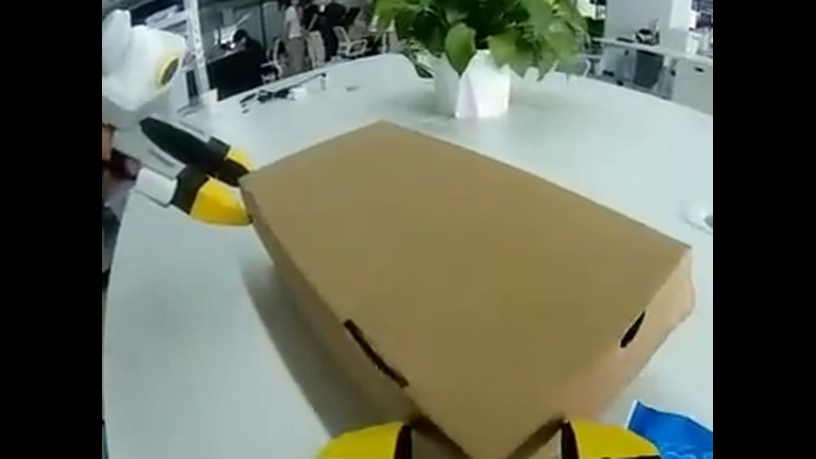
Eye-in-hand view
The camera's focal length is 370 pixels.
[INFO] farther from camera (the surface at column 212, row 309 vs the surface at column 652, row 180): The surface at column 652, row 180.
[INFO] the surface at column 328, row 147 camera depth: 303 millimetres.
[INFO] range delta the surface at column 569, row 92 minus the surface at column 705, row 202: 452 millimetres.
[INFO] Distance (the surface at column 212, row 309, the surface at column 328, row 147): 177 millimetres.
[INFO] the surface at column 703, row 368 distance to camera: 177 millimetres.
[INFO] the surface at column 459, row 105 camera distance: 627 millimetres.
